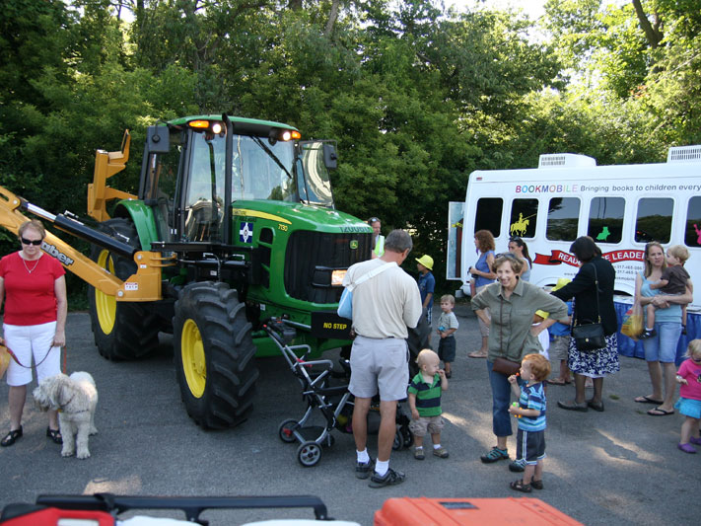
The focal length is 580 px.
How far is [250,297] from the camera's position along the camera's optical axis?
5.99 m

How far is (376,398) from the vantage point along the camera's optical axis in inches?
191

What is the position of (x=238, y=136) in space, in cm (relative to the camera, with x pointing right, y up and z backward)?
(-118, 133, -614)

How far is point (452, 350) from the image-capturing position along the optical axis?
6.98 metres

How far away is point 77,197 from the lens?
39.6ft

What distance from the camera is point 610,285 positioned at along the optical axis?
19.2 feet

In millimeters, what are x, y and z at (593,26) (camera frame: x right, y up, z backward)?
(9723, 9487, -23496)

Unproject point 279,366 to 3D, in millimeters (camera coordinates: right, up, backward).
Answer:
(-903, -1317, -7428)

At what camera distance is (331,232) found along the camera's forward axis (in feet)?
17.7

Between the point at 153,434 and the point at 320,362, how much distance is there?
5.36 feet

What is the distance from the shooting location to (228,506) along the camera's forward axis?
1.93 meters

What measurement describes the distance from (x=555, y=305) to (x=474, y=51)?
40.1 ft

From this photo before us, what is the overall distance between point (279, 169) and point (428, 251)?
9.96 m

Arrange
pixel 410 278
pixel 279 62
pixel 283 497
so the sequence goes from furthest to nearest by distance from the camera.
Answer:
1. pixel 279 62
2. pixel 410 278
3. pixel 283 497

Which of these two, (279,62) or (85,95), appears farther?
(279,62)

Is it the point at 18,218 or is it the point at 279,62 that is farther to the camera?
the point at 279,62

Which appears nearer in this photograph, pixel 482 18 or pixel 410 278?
pixel 410 278

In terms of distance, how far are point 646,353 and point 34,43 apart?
12.9 metres

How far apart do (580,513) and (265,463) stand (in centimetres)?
233

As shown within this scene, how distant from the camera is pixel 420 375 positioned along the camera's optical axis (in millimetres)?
4812

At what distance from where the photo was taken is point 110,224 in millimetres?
7084

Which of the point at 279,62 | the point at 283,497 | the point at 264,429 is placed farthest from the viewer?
the point at 279,62

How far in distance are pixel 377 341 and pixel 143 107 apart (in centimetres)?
934
